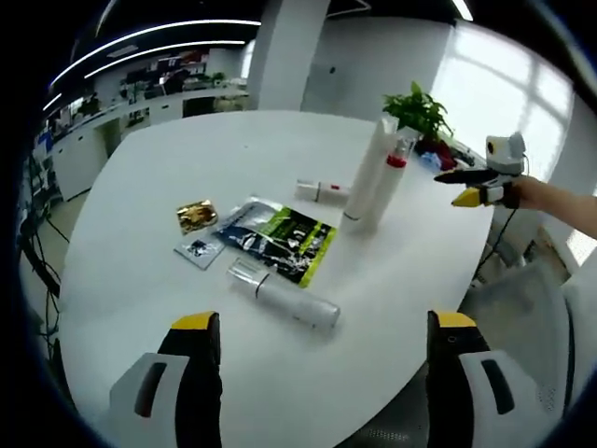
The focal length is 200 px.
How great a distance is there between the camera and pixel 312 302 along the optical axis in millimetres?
183

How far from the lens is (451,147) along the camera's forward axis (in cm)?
112.7

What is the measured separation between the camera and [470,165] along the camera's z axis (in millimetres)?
1131

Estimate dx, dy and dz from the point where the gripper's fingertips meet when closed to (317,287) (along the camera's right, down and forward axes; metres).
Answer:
(0.003, 0.018, 0.105)

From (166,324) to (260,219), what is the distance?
0.650 feet

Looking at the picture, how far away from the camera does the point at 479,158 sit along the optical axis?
1.481 m

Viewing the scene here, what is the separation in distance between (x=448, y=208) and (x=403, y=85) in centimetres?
226.8

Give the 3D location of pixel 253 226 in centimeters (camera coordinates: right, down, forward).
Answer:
(-9.3, -0.5, 27.4)

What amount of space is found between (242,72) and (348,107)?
11.375 ft

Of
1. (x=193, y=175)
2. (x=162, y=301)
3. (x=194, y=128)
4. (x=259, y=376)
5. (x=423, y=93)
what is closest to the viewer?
(x=259, y=376)

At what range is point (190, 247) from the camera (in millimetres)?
221

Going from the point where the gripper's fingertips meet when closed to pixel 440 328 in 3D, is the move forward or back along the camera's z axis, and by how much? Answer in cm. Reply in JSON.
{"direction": "back", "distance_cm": 4.7}

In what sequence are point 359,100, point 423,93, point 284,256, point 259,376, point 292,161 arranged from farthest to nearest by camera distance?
point 359,100 → point 423,93 → point 292,161 → point 284,256 → point 259,376

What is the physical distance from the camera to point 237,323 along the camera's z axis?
0.173m

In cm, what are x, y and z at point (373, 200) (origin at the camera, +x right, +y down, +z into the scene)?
(8.8, -4.7, 30.1)

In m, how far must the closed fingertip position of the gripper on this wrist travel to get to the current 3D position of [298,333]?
0.082

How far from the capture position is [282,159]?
1.526 ft

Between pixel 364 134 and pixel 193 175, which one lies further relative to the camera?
pixel 364 134

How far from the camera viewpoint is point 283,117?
0.862 meters

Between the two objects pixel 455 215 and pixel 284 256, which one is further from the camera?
pixel 455 215

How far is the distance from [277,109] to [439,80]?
2195 mm

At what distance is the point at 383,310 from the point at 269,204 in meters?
0.237

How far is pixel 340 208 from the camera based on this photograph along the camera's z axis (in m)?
0.358

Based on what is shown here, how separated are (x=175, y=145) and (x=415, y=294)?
698mm

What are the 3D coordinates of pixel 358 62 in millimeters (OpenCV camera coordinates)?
(587, -2404, 2025)

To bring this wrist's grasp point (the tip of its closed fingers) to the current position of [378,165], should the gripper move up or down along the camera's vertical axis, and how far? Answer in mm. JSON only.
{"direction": "up", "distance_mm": 133}

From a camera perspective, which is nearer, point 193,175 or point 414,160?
point 193,175
